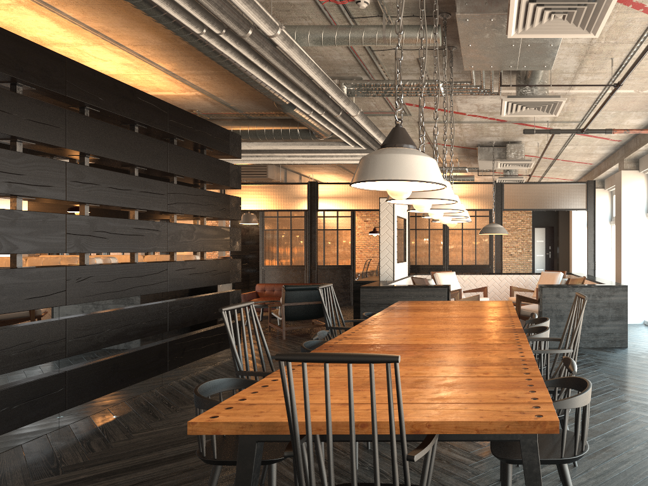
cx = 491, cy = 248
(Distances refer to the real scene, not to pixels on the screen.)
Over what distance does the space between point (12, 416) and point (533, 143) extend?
7.28 meters

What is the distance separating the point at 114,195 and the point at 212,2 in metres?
2.30

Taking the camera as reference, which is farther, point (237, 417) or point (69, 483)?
point (69, 483)

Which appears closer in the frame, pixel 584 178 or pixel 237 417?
pixel 237 417

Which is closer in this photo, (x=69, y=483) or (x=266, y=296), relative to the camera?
(x=69, y=483)

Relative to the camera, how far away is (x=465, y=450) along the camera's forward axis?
3445 millimetres

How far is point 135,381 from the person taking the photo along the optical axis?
15.2 ft

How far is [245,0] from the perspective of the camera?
2962 millimetres

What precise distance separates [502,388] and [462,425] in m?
0.40

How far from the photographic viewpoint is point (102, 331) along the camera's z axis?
4246 millimetres

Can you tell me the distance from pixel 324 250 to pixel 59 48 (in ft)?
25.6

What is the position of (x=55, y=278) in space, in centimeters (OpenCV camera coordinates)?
(-313, 21, 378)

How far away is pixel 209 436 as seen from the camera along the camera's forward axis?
146 inches

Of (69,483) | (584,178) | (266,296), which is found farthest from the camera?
(584,178)

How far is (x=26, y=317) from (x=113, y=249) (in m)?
0.89

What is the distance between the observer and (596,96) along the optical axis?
6178 mm

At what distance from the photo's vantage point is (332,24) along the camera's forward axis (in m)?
4.18

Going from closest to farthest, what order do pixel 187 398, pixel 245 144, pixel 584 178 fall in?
pixel 187 398, pixel 245 144, pixel 584 178

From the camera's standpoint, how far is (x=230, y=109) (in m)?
6.71

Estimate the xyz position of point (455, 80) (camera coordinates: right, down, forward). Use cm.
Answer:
(-38, -178, 556)

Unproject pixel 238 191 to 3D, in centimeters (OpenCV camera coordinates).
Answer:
(-536, -121, 1118)

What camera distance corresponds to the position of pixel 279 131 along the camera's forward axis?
22.2 feet

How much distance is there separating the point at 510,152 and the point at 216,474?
282 inches
